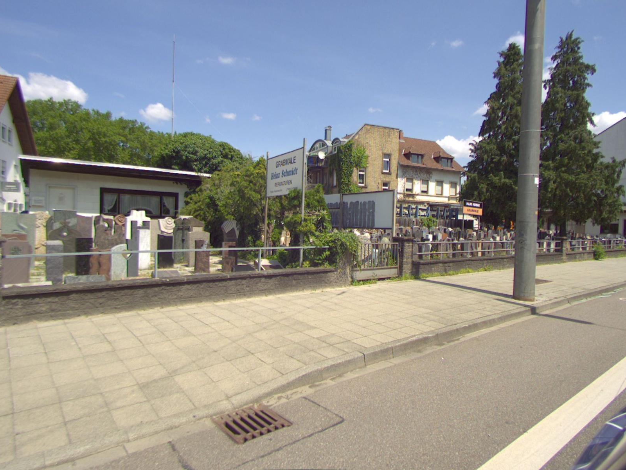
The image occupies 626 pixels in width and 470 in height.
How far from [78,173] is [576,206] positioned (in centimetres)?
3100

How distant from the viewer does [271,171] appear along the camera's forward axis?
1025 centimetres

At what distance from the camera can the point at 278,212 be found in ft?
31.1

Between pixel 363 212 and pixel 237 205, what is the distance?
3542 mm

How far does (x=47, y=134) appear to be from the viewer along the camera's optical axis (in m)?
67.8

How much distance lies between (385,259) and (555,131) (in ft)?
85.9

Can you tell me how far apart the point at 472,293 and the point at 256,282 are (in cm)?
461

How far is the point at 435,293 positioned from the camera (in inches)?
312

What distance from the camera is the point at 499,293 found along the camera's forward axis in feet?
27.8

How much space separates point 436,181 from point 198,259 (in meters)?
42.6

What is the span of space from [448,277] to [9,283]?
9216 mm

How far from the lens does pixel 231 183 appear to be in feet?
40.1

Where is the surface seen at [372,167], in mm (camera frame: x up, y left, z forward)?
(7232, -6635, 43192)

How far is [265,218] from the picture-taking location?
34.7 ft

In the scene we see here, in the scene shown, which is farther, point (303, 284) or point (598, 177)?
point (598, 177)

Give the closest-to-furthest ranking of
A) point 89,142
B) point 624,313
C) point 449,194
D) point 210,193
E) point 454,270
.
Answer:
point 624,313 < point 454,270 < point 210,193 < point 449,194 < point 89,142

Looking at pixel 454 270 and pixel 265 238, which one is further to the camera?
pixel 265 238

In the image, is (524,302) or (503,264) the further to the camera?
(503,264)

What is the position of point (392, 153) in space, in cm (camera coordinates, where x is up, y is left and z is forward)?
(892, -900, 4417)

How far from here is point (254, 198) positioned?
1036 centimetres

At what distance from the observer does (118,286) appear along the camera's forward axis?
546 centimetres

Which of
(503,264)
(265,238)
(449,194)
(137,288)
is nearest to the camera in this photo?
(137,288)

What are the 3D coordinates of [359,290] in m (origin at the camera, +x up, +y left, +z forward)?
(-1.08, -0.94, 7.89)
